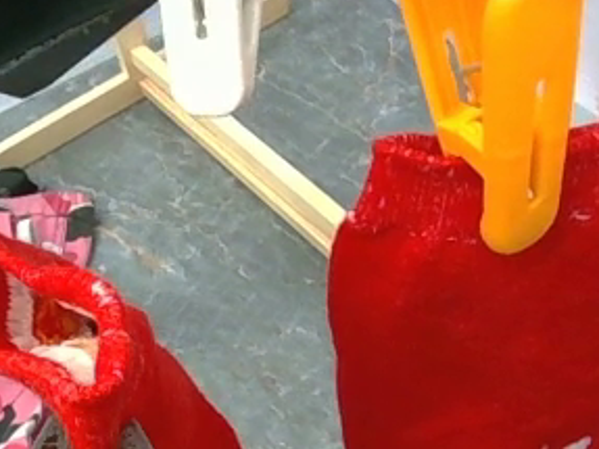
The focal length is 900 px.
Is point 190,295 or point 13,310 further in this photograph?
point 190,295

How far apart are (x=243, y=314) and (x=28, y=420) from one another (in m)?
0.155

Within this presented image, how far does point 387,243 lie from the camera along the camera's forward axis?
0.532ft

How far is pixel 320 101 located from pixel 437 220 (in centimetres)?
53.5

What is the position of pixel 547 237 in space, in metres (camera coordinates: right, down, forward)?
(0.041, 0.003, 0.168)

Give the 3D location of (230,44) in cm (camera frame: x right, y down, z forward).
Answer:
(-1.2, -2.9, 15.4)

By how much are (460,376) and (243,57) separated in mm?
80

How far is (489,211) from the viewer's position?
6.29 inches

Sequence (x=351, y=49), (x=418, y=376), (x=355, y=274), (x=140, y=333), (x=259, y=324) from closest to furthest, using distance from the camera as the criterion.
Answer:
(x=140, y=333) < (x=355, y=274) < (x=418, y=376) < (x=259, y=324) < (x=351, y=49)

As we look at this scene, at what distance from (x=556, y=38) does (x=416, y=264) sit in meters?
0.046

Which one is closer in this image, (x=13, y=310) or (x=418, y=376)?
(x=13, y=310)

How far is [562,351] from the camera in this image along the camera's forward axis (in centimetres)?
19.0

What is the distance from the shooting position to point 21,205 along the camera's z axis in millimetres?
624

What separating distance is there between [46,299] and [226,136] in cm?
51.3

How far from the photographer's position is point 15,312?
13.9 cm

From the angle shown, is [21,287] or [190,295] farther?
[190,295]

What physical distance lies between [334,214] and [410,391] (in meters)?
0.392

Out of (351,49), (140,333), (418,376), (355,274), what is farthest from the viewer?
(351,49)

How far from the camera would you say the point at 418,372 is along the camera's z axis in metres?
0.189

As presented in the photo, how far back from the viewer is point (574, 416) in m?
0.203

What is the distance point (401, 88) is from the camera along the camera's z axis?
26.94 inches

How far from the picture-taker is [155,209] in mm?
632

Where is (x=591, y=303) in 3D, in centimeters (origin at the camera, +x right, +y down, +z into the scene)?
(5.3, 1.5, 18.2)
